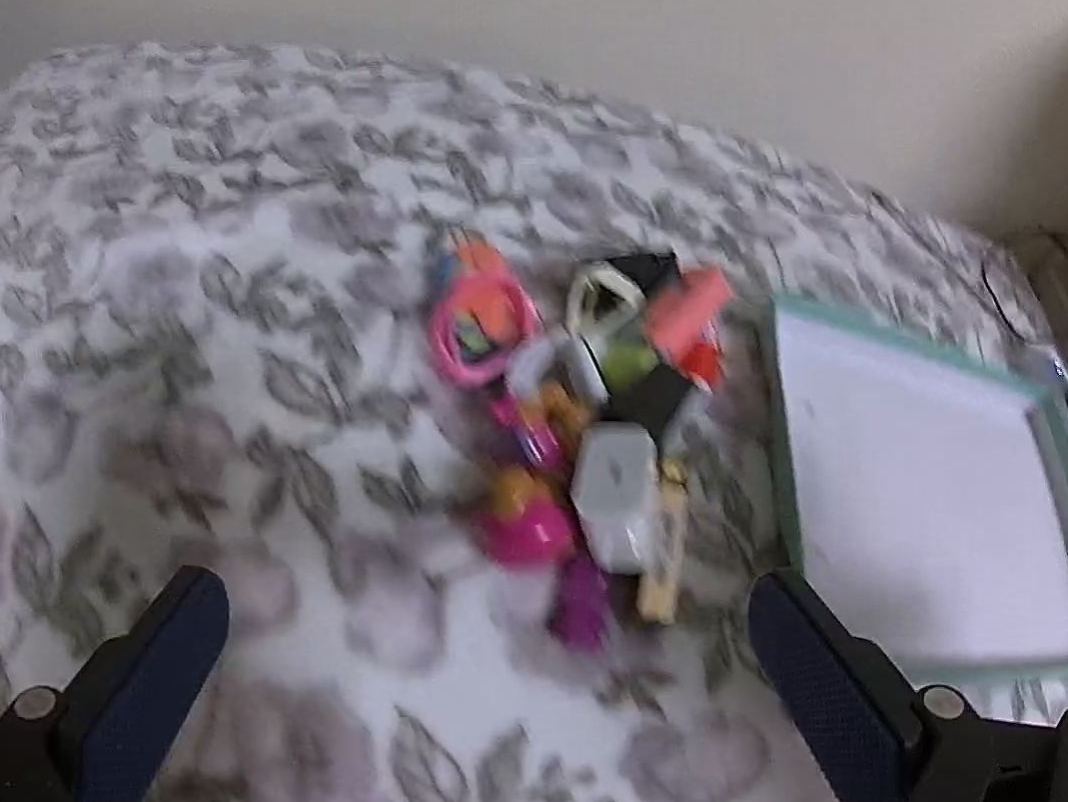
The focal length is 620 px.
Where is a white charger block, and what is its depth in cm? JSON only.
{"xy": [619, 500], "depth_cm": 22.3}
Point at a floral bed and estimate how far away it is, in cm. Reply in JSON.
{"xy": [90, 360], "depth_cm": 29.6}
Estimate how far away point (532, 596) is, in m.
0.253
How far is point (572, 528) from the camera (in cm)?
24.4
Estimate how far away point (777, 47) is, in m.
0.483
